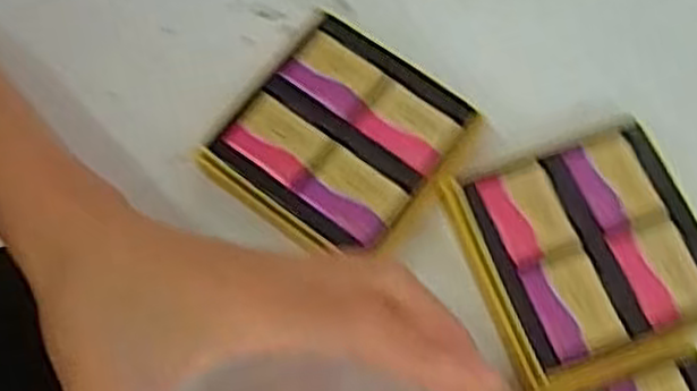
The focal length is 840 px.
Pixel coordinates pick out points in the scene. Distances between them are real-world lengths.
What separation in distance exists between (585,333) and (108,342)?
7.62 inches

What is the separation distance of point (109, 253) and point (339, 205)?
11.3 cm

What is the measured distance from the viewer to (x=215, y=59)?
43.1 cm

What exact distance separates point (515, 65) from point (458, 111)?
5.9cm

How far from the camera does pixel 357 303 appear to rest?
268 millimetres

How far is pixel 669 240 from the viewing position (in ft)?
1.216

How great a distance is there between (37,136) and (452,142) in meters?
0.178

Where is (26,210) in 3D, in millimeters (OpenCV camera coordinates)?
(-117, 5, 306)

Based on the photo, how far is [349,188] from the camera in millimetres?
377

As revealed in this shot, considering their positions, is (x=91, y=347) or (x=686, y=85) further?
(x=686, y=85)

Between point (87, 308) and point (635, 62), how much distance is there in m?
0.292

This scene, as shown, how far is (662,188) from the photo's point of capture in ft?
1.247

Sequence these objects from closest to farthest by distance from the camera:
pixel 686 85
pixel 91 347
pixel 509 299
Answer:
pixel 91 347
pixel 509 299
pixel 686 85

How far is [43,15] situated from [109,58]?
0.045m

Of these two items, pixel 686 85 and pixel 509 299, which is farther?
pixel 686 85

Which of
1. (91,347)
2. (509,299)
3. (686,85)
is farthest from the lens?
(686,85)

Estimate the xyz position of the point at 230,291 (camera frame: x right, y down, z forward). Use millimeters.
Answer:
(-39, 31, 279)

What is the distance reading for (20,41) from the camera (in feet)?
1.424

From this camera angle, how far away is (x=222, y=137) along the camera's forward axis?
383 mm

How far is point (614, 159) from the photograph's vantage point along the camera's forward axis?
1.257ft

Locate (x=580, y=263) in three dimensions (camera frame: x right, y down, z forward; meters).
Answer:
(0.099, 0.029, 0.367)

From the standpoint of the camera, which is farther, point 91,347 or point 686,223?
point 686,223

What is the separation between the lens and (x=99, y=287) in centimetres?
28.6
